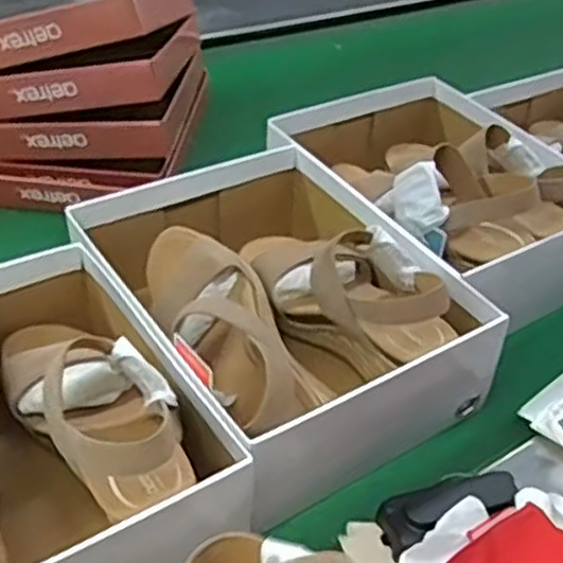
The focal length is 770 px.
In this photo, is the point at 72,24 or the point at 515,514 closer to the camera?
the point at 515,514

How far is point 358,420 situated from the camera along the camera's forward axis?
70.0cm

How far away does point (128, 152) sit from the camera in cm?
83.8

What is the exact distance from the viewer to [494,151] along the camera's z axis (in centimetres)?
78.4

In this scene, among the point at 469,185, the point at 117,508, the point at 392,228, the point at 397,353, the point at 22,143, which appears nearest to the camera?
the point at 117,508

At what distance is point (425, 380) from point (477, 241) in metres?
0.139

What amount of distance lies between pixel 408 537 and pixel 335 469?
0.188 meters

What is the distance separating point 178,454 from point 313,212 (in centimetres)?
34.8

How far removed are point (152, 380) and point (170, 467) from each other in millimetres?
59

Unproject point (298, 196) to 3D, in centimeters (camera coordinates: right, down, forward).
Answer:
(1.9, -8.5, 78.8)

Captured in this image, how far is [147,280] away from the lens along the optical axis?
0.683m

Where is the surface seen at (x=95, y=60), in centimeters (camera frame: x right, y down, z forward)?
(-18.1, -21.6, 79.2)

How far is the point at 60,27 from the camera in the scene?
763 mm

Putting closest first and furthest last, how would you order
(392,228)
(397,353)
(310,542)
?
1. (310,542)
2. (397,353)
3. (392,228)

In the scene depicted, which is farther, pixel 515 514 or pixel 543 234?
pixel 543 234

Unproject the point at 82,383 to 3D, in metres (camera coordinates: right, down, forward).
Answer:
(-0.145, 0.076, 0.579)

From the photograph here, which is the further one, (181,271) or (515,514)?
(181,271)

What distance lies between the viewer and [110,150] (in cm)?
83.1

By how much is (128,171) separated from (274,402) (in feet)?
1.363

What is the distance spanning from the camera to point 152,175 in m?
0.852

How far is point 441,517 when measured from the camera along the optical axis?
20.24 inches

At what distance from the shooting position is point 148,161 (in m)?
0.849

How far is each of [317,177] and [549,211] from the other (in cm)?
23.3
